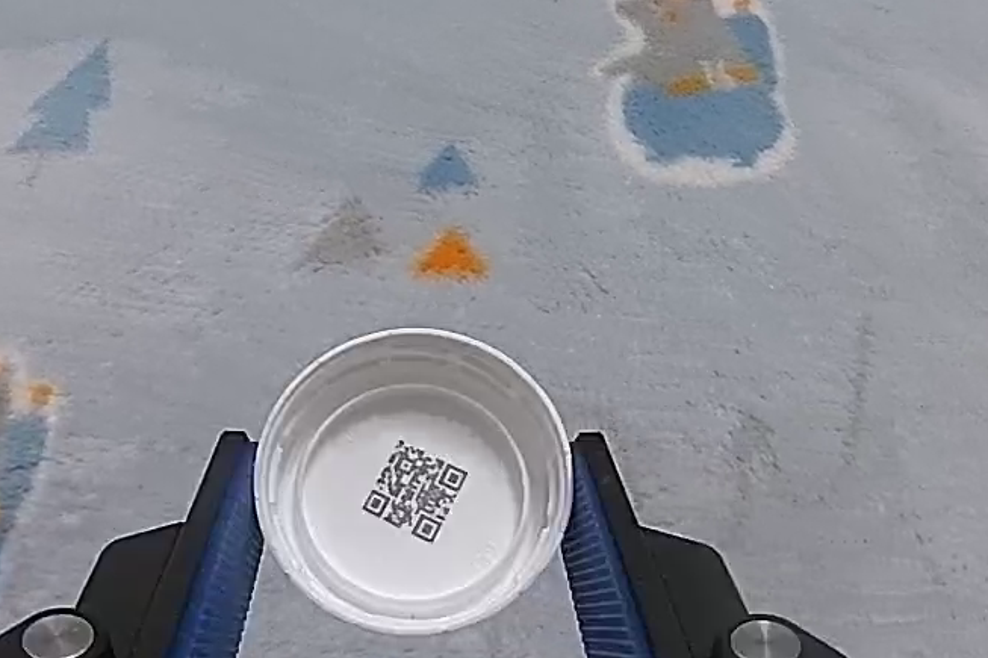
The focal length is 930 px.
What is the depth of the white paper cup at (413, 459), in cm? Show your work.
Physical size ≈ 4.0 cm
Edge pixels: (413, 329), (413, 633)
Size in pixels = 633 - 329 = 304 px
Distance = focal length * physical size / size in pixels = 930 * 4.0 / 304 = 12.2 cm
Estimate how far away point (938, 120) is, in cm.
23.6
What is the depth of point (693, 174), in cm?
24.0
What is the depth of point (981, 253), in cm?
20.8
